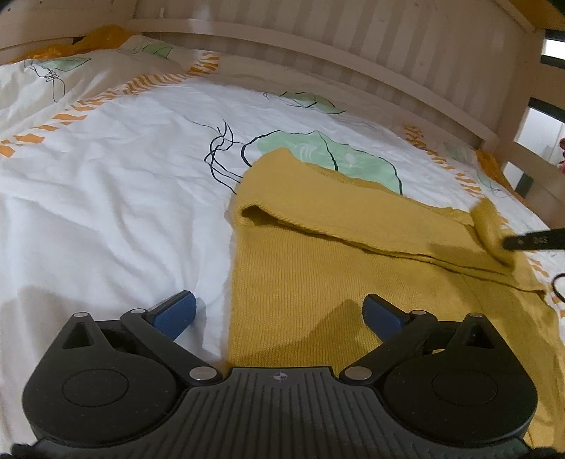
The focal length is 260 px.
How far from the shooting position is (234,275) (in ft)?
0.44

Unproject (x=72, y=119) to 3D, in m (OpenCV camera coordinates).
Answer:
(-0.289, -0.162, 0.255)

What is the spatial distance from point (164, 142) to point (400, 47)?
103.7cm

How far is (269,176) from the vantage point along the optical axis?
0.23 metres

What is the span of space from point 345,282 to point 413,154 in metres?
0.54

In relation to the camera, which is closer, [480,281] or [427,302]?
[427,302]

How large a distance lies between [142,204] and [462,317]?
0.780 ft

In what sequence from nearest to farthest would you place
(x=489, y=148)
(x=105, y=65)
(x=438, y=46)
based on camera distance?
1. (x=105, y=65)
2. (x=438, y=46)
3. (x=489, y=148)

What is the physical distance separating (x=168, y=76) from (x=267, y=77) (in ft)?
1.22

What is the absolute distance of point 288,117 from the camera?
488 millimetres

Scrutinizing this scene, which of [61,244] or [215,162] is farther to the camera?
[215,162]

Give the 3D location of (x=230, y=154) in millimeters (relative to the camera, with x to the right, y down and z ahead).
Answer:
(-55, -92, 285)

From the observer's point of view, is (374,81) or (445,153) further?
(374,81)

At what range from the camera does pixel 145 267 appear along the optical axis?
122 mm

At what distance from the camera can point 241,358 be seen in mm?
99

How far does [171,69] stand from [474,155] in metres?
1.20

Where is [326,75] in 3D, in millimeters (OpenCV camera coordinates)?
(186, -626, 878)

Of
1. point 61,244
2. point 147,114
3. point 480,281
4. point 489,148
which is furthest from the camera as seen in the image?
point 489,148

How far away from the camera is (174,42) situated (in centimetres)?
77.6

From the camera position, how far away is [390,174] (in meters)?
0.35

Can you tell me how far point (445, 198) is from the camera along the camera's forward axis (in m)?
0.35

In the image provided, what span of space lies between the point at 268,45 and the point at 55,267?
40.60 inches

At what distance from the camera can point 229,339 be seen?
105mm
